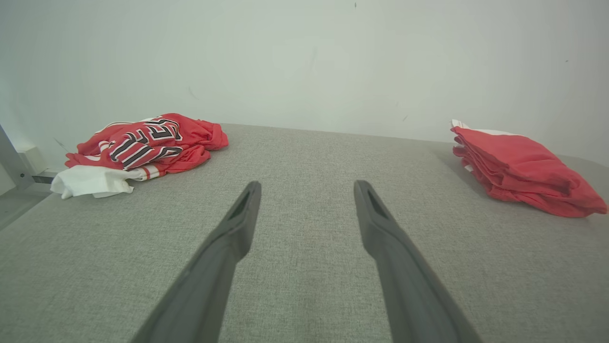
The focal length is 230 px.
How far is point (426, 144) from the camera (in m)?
0.470
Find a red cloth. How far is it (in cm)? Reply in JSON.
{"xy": [168, 142], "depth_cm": 31.1}
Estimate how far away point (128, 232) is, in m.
0.226
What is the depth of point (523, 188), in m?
0.277
